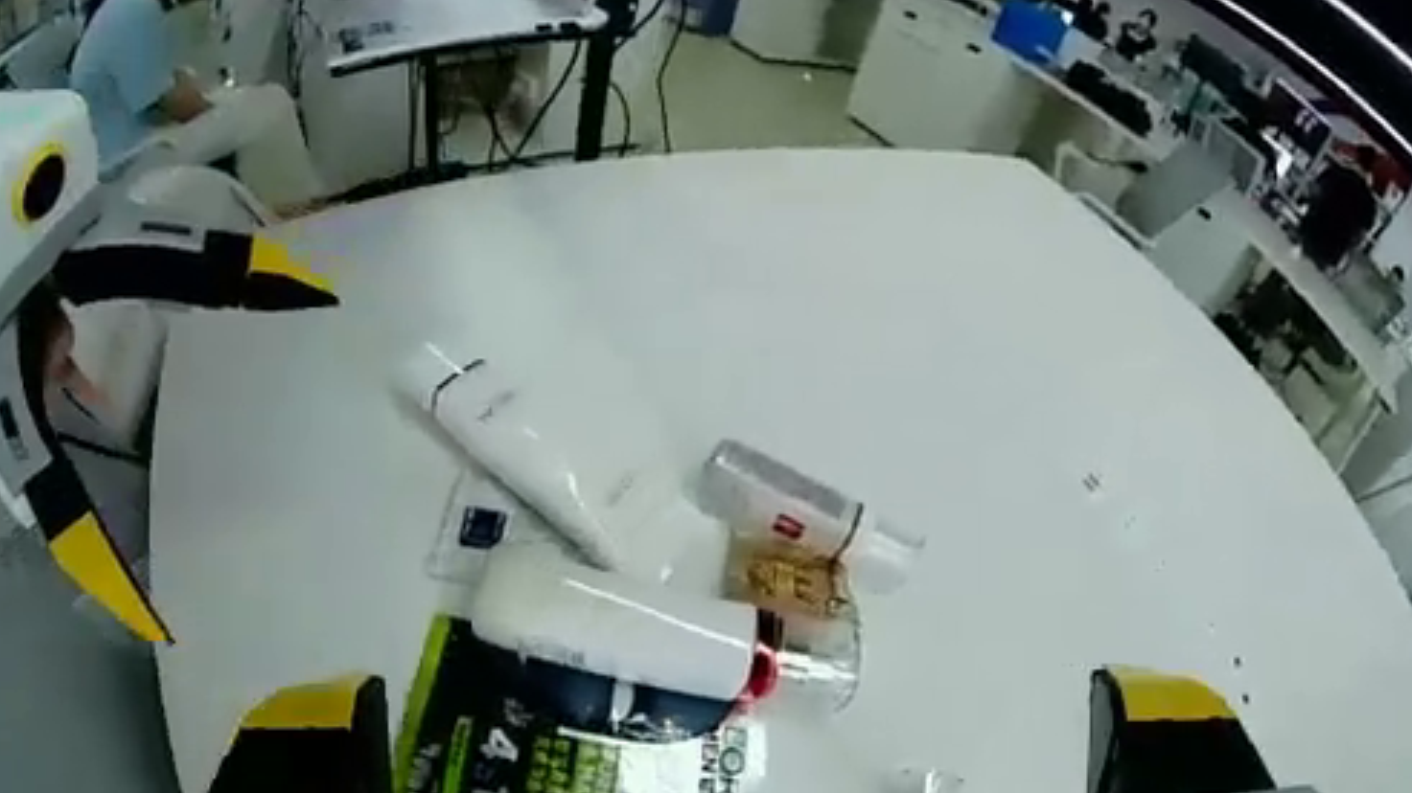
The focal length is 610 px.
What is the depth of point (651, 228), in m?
0.484
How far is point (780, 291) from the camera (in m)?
0.467
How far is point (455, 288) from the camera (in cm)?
38.8
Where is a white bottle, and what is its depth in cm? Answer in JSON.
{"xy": [752, 489], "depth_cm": 30.6}
